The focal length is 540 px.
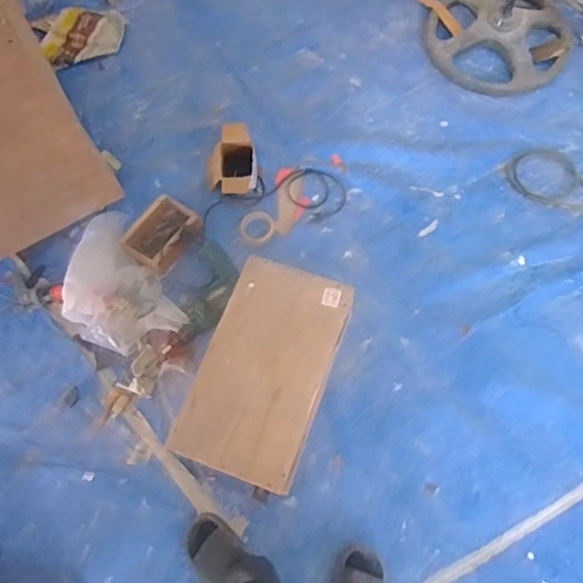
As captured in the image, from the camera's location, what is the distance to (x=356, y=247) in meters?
1.584

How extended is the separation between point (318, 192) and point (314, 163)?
0.111 metres

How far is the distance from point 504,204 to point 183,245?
0.971 m

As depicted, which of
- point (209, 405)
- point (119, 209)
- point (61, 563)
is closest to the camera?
point (209, 405)

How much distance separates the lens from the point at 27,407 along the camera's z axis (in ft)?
4.816

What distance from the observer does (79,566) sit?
52.84 inches

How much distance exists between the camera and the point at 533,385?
140.4 cm

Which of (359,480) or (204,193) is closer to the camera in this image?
(359,480)

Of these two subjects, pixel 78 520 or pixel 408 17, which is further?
pixel 408 17

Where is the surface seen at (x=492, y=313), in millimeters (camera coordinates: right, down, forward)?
(561, 59, 1476)

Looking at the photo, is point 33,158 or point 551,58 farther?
point 551,58

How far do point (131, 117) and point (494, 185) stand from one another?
3.943 ft

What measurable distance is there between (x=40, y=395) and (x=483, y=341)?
1.202 m

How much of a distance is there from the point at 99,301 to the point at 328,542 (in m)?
0.849

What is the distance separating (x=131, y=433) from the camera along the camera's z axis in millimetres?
1427

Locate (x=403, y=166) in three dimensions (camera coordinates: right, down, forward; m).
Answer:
(0.352, -0.392, 1.654)

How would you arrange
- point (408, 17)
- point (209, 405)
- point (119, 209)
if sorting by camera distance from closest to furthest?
point (209, 405) < point (119, 209) < point (408, 17)

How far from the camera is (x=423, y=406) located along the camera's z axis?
4.543 feet

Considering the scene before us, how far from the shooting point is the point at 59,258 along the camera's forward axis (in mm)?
1643

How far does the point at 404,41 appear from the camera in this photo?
1823mm

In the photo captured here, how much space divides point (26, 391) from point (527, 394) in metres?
1.333

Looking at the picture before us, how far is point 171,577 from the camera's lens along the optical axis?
129.5cm

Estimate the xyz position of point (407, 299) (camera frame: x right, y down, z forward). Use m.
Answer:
(0.329, 0.020, 1.500)
